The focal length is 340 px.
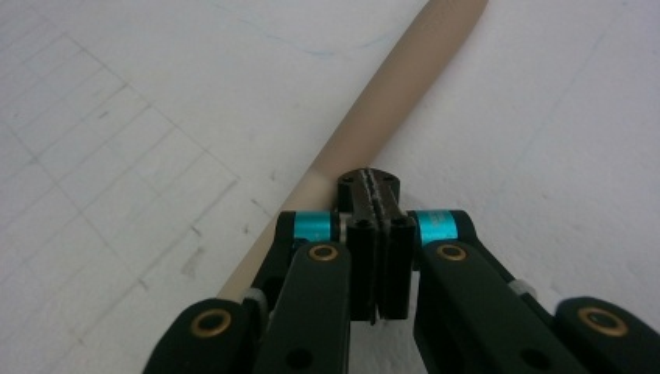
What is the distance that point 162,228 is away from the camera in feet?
0.389

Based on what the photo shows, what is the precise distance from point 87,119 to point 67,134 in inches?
0.40

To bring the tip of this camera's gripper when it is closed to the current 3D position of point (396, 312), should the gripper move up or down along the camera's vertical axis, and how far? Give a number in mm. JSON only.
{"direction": "down", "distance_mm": 21}

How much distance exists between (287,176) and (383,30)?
8.0 centimetres

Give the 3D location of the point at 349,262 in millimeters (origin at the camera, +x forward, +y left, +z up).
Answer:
(68, -4, -15)

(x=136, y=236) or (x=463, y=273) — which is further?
(x=136, y=236)

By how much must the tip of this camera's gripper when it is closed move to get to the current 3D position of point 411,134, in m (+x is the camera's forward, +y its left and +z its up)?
(0.010, -0.021, 0.027)

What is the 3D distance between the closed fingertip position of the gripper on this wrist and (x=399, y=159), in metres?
0.023

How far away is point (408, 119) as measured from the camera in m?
0.121

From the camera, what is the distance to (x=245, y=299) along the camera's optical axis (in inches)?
2.62

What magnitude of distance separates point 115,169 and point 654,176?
0.618ft

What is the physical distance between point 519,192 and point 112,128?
0.158m

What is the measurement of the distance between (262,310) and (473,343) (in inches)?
1.52

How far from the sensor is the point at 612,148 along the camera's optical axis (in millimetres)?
112

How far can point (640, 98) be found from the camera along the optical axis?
0.118 meters

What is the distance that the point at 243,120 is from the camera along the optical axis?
0.135 m

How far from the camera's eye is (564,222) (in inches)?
4.07

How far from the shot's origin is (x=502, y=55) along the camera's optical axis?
5.26 inches

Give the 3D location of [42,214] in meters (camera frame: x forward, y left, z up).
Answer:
(0.127, 0.108, -0.010)

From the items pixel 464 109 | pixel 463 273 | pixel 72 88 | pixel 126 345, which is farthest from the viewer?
pixel 72 88

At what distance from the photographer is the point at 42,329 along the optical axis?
0.110m

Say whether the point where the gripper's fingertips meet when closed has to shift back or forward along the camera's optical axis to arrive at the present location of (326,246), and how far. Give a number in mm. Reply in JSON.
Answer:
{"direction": "back", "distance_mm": 39}

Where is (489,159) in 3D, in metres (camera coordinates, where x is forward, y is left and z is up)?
(0.115, -0.055, 0.010)

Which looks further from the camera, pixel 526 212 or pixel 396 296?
pixel 526 212

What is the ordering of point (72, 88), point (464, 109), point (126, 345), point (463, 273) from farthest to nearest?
1. point (72, 88)
2. point (464, 109)
3. point (126, 345)
4. point (463, 273)

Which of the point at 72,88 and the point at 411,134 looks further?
the point at 72,88

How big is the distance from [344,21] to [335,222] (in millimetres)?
108
